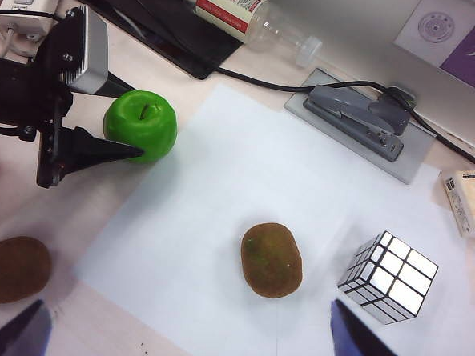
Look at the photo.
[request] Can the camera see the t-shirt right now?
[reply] no
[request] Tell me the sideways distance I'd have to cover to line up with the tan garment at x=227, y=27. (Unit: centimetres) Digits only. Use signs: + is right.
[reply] no tan garment in this image
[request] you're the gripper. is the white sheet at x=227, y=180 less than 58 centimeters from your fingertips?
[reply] yes
